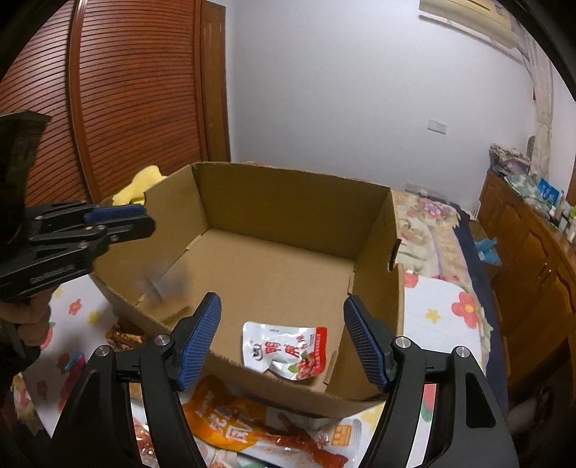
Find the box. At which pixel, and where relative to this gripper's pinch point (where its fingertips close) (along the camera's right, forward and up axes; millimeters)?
[288, 266], offset (7, 183, -3)

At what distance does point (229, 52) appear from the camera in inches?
60.33

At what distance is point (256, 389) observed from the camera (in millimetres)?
133

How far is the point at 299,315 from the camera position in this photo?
246 mm

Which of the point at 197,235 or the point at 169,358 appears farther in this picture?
the point at 197,235

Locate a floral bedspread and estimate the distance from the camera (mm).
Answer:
[428,223], 912 mm

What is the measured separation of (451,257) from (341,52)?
1665 mm

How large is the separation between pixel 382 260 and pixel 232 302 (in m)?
0.18

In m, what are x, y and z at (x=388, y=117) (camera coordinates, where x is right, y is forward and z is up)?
(0.857, 1.438, 0.975)

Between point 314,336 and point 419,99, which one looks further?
point 419,99

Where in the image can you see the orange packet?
[252,428]

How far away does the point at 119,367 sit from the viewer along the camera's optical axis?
0.178 ft

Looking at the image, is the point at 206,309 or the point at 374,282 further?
the point at 374,282

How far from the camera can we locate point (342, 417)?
139 millimetres

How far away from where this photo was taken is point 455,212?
38.01 inches

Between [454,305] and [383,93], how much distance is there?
174.8 centimetres

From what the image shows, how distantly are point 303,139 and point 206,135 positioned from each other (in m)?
1.03

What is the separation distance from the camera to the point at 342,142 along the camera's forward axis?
5.696 feet

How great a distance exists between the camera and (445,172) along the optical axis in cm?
146.6

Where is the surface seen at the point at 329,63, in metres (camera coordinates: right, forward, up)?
(0.381, 1.347, 1.415)
